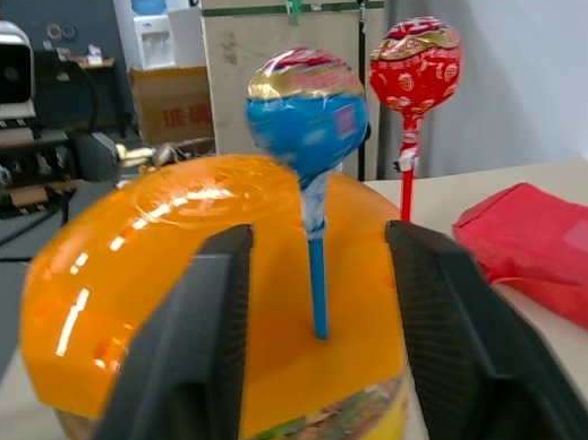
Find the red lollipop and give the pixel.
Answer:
(416, 57)

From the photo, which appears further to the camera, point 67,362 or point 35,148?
point 35,148

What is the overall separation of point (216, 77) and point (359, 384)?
0.99 metres

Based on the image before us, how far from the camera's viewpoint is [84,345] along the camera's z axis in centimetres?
12.5

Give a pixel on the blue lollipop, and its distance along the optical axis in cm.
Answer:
(306,118), 9.2 cm

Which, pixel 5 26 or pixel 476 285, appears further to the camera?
pixel 5 26

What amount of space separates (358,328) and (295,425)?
0.105 feet

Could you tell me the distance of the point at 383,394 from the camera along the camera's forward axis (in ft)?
0.41

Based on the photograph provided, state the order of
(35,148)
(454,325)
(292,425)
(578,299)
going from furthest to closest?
1. (578,299)
2. (35,148)
3. (292,425)
4. (454,325)

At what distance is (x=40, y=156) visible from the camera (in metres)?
0.25

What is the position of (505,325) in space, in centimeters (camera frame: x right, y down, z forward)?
(3.0, 1.5, 6.3)

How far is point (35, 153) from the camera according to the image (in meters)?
0.25

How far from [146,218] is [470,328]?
0.12m

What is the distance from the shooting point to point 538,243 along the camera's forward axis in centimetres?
44.5

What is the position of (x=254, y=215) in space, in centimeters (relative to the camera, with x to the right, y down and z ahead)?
(-1.3, -0.2, 14.8)

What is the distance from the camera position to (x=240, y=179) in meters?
0.17

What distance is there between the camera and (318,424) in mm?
125

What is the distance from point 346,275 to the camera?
0.419 ft
